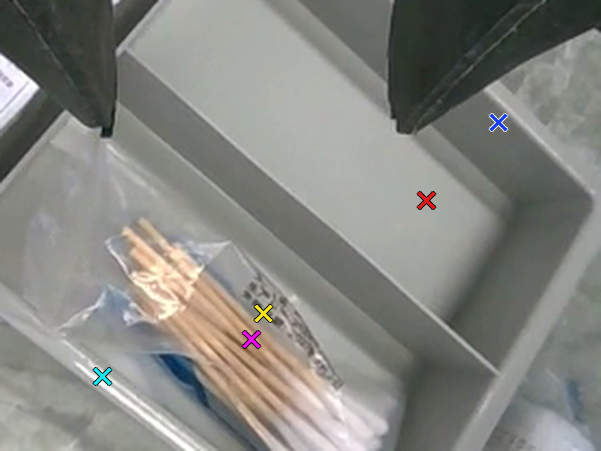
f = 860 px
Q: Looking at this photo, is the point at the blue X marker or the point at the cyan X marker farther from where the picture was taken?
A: point at the blue X marker
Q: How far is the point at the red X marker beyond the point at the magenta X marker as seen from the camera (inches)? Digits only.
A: 2.1
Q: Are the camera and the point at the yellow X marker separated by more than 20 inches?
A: No.
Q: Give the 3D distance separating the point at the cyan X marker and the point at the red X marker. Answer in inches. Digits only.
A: 5.1
